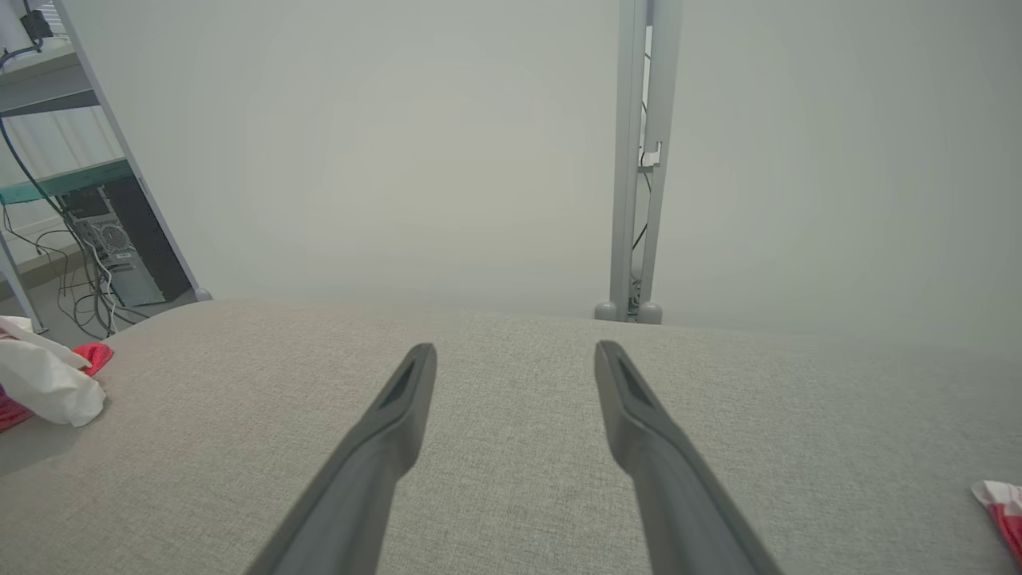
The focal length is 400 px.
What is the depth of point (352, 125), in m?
0.67
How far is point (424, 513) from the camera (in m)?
0.23
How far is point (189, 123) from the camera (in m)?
0.74
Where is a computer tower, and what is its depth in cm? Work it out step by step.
Position in the image: (108, 208)
Endpoints: (96, 186), (155, 302)
Apparent span = √((155 - 96)² + (302 - 186)²) = 130 px
Physical span ≈ 44.7 cm
Distance = focal length × physical span / apparent span = 400 × 44.7 / 130 = 137.5 cm
